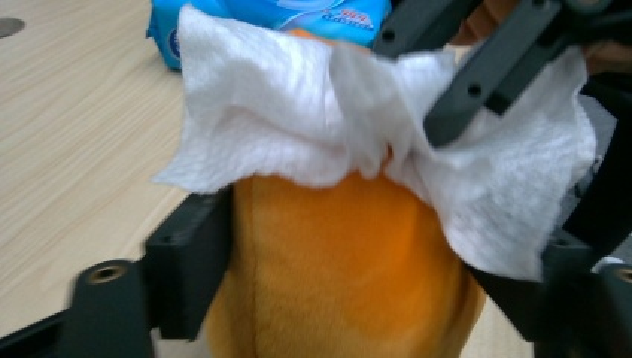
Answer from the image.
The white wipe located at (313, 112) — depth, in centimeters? 7.9 centimeters
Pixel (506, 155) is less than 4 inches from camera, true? yes
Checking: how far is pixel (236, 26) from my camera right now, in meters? 0.079 meters
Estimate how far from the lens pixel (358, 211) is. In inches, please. 3.4 inches
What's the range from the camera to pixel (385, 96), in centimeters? 7.0 centimeters
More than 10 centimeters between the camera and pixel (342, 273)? no
